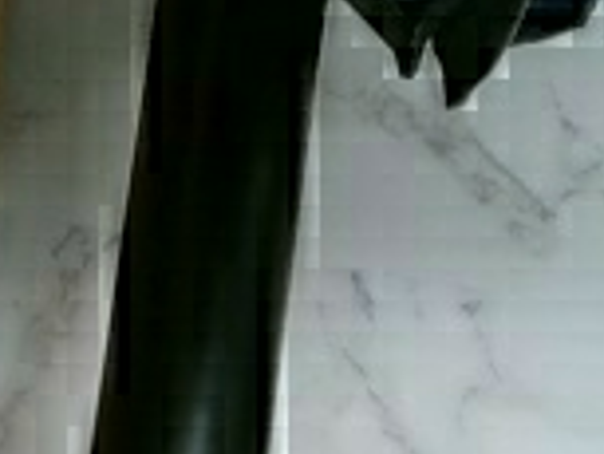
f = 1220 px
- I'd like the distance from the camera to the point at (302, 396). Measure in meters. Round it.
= 0.23
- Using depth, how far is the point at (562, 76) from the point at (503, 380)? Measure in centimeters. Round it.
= 6
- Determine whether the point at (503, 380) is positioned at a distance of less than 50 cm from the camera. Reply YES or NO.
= YES
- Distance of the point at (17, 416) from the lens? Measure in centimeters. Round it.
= 21
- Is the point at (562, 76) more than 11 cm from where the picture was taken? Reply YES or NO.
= YES
